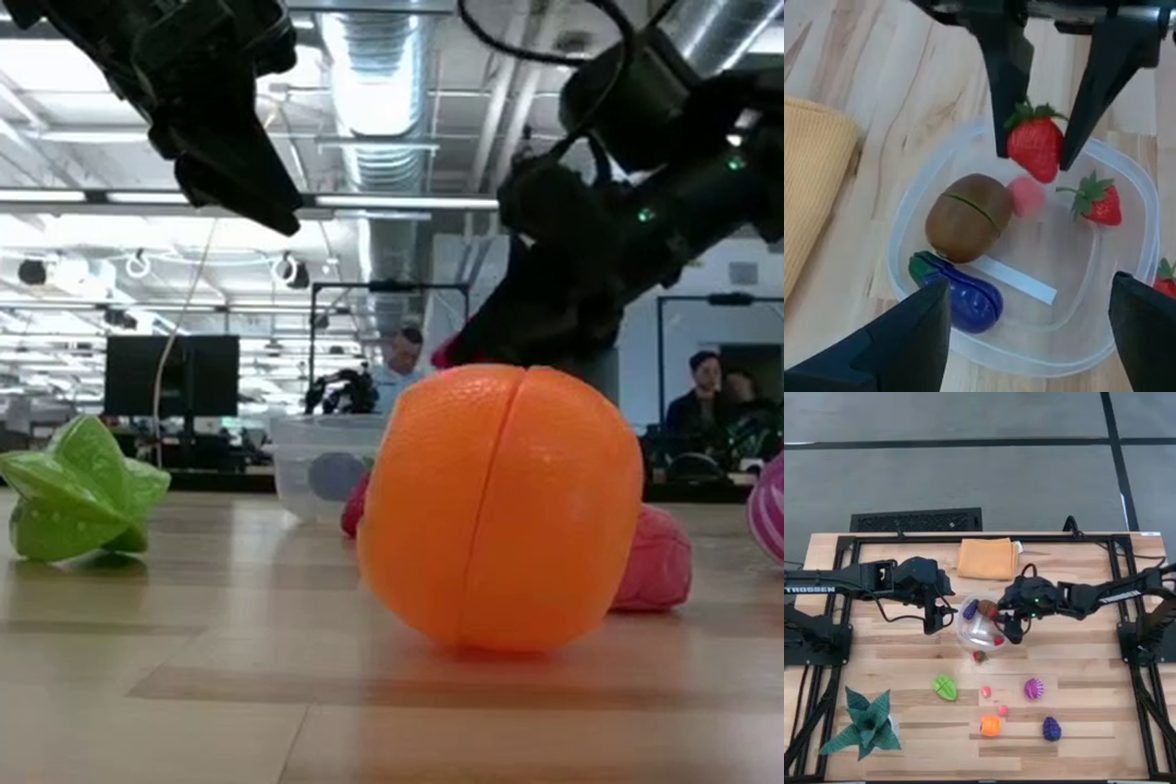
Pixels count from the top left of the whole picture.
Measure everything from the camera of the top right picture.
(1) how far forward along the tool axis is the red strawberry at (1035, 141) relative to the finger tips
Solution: That'd be 11.8 cm.
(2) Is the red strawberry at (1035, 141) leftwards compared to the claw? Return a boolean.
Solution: false
